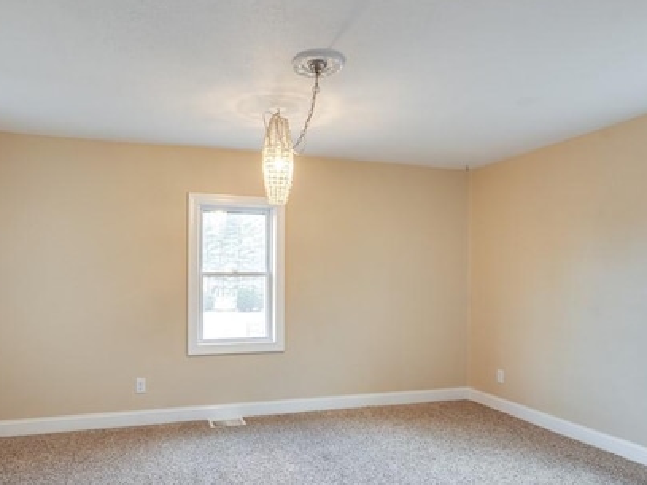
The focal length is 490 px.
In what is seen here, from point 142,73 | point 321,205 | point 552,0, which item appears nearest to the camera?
point 552,0

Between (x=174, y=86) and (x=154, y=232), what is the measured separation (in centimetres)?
160

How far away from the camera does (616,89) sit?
320 cm

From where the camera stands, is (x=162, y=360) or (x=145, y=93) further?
(x=162, y=360)

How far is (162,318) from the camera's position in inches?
164

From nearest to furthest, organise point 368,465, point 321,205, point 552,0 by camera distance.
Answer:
point 552,0 → point 368,465 → point 321,205

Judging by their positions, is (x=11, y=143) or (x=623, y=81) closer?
(x=623, y=81)

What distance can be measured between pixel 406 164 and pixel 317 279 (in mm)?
1514

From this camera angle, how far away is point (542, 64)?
9.22 ft

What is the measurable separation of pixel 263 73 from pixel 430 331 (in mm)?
3352

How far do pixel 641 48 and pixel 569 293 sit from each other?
213 centimetres

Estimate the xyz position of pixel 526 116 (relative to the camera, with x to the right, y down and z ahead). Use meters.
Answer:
(1.43, -0.89, 3.70)

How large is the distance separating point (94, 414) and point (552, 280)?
4063mm

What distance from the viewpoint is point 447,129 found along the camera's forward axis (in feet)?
13.0

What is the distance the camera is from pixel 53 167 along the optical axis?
3.91 meters

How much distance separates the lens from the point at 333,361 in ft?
15.6

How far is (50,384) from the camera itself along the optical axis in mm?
3791

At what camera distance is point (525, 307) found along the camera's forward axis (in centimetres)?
464

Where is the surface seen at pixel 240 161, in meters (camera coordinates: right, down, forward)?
(-0.78, -0.74, 4.52)

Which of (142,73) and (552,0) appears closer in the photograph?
(552,0)

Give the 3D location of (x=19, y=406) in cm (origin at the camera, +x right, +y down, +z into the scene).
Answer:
(-246, 133, 370)

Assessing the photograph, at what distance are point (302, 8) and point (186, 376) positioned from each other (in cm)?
321

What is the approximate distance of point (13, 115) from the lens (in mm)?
3382
